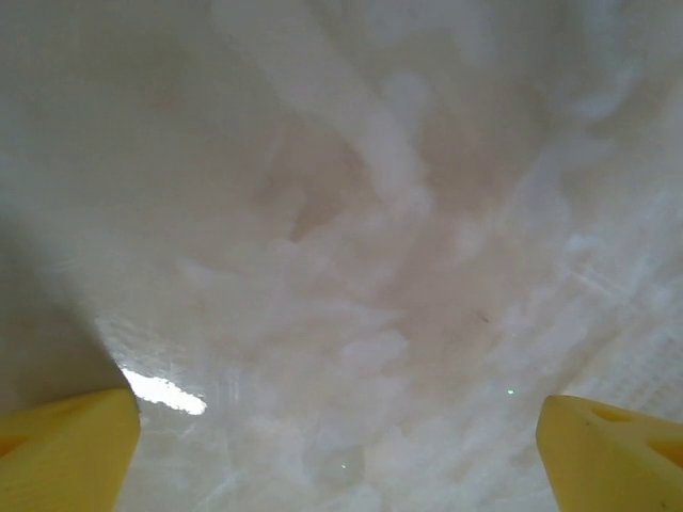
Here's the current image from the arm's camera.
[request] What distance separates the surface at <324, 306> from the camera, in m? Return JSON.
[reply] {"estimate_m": 0.103}
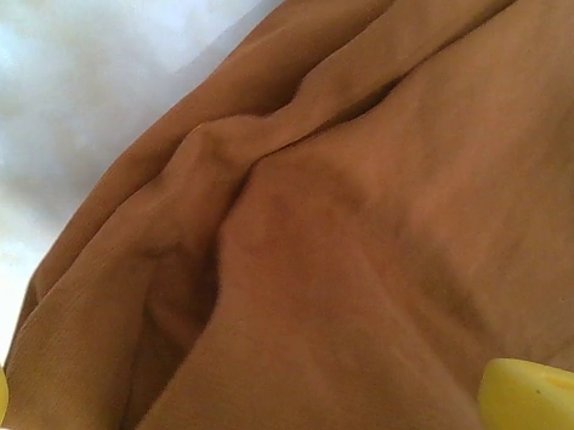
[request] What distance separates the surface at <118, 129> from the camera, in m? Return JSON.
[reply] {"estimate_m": 0.151}
